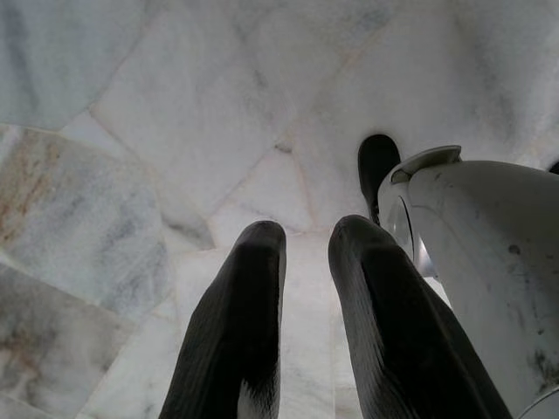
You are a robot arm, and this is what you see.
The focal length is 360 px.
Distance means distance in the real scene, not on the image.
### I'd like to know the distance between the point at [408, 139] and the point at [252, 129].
26.0 centimetres

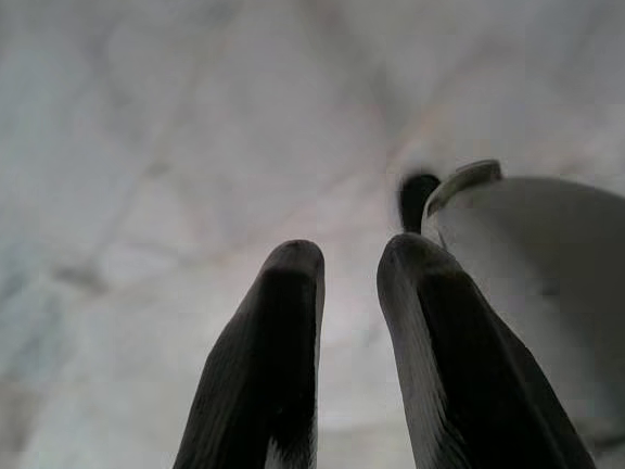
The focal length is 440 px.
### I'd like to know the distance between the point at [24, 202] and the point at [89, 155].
17.4 centimetres

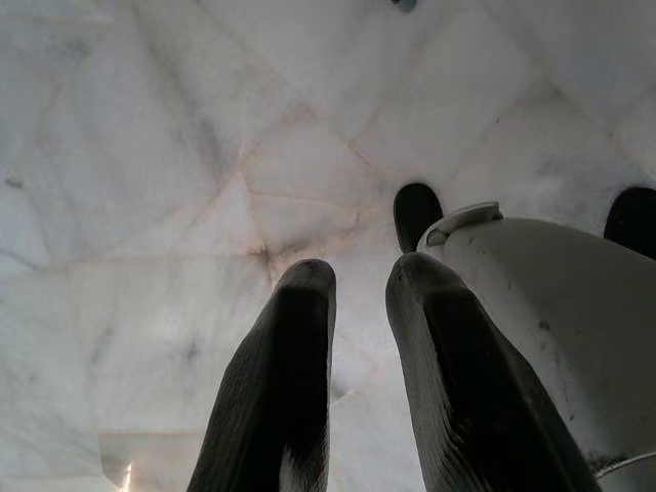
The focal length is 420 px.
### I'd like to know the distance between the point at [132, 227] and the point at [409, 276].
69.2 centimetres

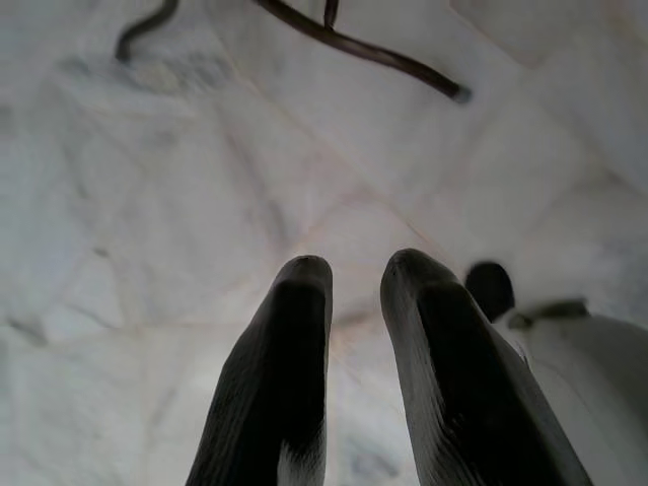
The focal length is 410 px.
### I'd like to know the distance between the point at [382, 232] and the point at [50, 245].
70.3 centimetres

